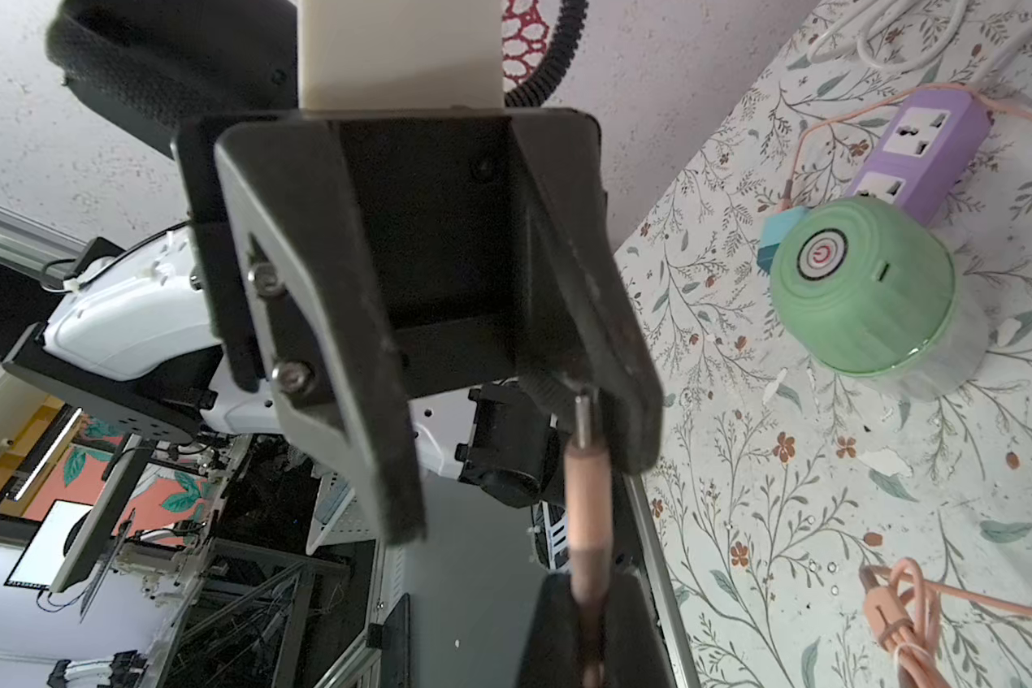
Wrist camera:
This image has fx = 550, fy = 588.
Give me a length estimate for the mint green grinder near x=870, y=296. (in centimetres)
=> 12.6 cm.
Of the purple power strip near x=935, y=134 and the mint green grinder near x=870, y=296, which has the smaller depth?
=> The mint green grinder.
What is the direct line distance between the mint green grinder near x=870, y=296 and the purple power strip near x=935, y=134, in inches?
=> 6.6 in.
